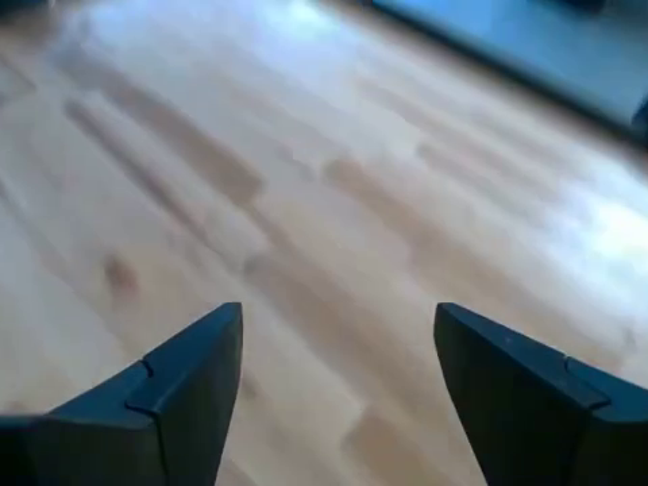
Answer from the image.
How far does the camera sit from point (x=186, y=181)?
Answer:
403 mm
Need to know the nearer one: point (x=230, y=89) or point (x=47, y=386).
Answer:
Point (x=47, y=386)
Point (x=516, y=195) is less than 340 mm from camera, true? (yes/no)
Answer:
No
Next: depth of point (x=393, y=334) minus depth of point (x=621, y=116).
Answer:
-169 mm
